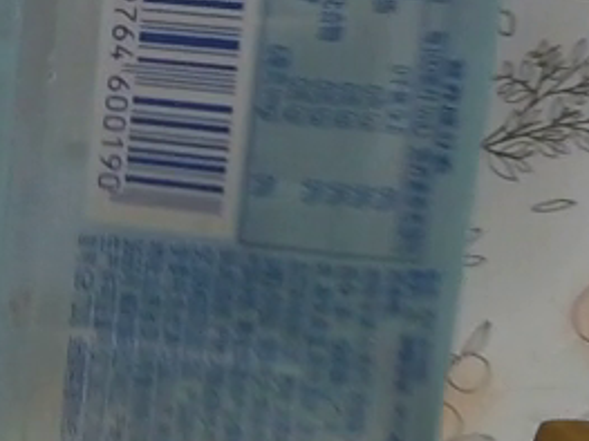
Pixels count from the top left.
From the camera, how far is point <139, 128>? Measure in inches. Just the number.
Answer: 3.2
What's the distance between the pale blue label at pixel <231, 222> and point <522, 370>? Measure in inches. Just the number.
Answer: 2.9
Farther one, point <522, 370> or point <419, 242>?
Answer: point <522, 370>
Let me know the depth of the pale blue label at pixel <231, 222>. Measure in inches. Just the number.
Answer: 3.3
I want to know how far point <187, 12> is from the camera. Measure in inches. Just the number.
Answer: 3.2
